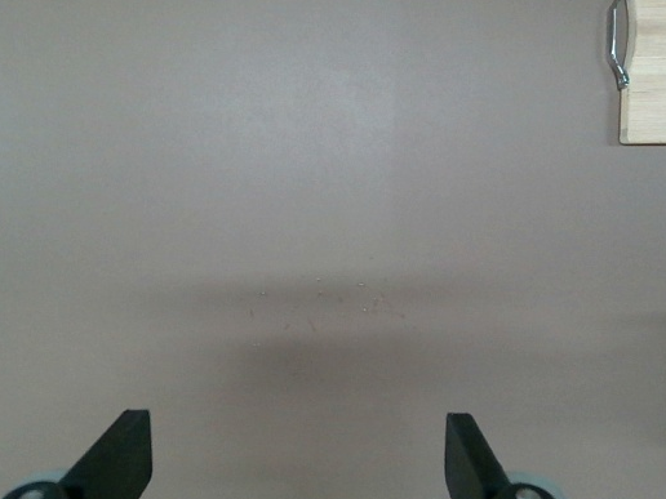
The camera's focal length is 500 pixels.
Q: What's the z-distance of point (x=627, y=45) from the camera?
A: I'd say 52.9 cm.
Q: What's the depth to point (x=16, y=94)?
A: That's 53.6 cm.
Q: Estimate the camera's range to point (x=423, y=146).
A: Somewhere near 54.7 cm.
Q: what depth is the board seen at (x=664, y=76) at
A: Somewhere near 53.1 cm.
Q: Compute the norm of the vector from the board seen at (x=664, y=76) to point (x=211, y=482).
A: The distance is about 68.9 cm.
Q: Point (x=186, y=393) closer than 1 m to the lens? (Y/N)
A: Y
